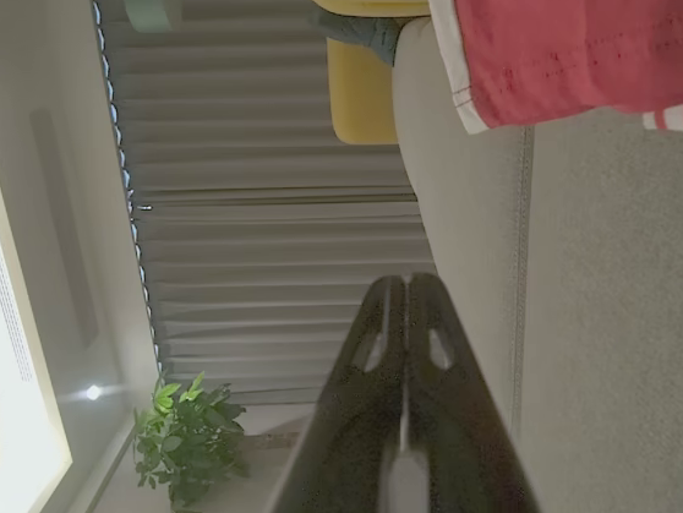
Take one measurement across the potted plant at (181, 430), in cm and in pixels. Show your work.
Actual size ≈ 67.2 cm
Edge pixels: (153, 397), (223, 481)
Size in the image = √((223 - 153)² + (481 - 397)²) = 109 px
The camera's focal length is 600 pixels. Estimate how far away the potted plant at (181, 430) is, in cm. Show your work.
Distance = focal length · actual size / size in the image = 600 · 67.2 / 109 = 369.9 cm
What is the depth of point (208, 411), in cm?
367.9
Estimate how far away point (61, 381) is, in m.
3.611
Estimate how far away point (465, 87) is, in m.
0.225
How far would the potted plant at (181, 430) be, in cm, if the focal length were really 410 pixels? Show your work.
Distance = focal length · actual size / size in the image = 410 · 67.2 / 109 = 252.8 cm
